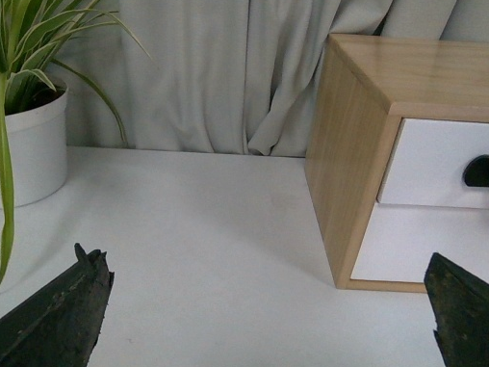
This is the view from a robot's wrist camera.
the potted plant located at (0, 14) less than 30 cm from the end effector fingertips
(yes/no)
No
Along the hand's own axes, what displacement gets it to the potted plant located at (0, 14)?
Left: 23.0 cm, up: 3.2 cm, forward: 32.6 cm
